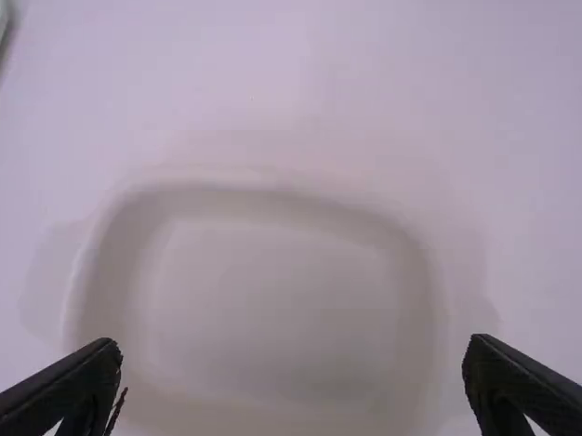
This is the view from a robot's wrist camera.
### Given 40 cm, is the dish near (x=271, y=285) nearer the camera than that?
yes

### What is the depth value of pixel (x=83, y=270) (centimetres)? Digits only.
18.7

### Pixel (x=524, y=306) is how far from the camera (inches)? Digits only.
8.5

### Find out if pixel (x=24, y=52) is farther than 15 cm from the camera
yes

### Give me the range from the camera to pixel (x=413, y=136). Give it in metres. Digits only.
0.243

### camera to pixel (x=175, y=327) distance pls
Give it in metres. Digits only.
0.215

